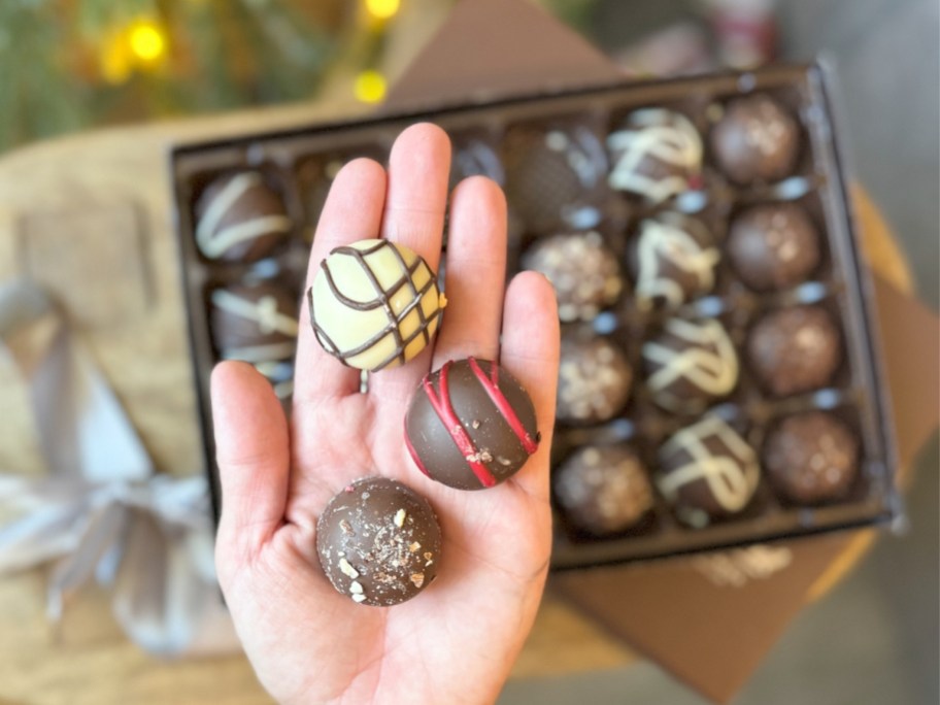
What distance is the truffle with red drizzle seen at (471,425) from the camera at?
The truffle with red drizzle seen at (471,425) sits about 33.4 cm away.
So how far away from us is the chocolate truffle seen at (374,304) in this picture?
Looks like 34.3 cm.
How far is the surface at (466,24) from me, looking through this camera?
Around 43.8 cm.
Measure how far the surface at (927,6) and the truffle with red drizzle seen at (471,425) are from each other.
Straight line: 31.1 cm.
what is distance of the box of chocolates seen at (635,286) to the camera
Somewhere near 43.1 cm.
